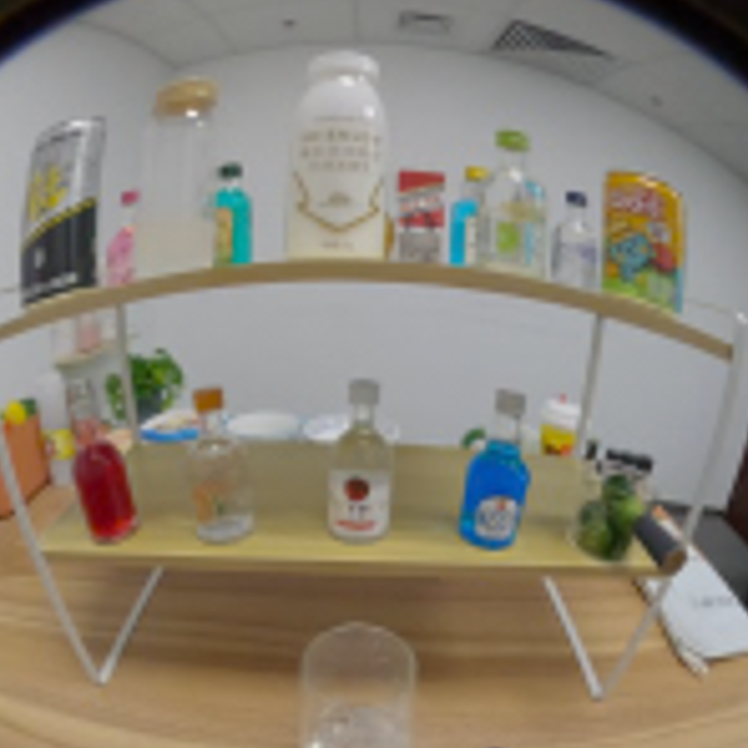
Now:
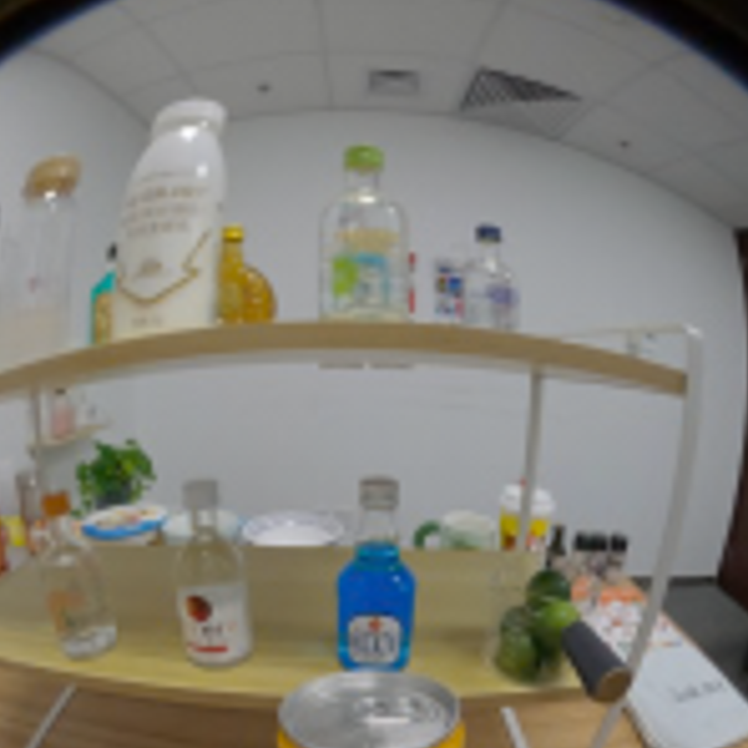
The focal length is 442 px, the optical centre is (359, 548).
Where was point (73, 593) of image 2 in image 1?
[227, 481]
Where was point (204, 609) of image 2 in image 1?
[362, 489]
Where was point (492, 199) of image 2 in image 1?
[522, 131]
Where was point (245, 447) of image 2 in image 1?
[270, 353]
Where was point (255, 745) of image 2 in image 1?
hidden
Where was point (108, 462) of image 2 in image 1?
[139, 372]
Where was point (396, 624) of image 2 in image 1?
[515, 506]
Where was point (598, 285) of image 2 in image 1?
hidden
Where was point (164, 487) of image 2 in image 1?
[187, 395]
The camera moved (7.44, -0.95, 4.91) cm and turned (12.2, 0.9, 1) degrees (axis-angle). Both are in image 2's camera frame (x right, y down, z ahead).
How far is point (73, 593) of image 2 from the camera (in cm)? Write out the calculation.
Same point in image 1: (227, 481)
Lens distortion: too large to triangulate
Depth ≈ 20.5 cm
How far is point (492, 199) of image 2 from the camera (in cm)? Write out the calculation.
Same point in image 1: (522, 131)
Lens distortion: too large to triangulate
Depth ≈ 151.2 cm
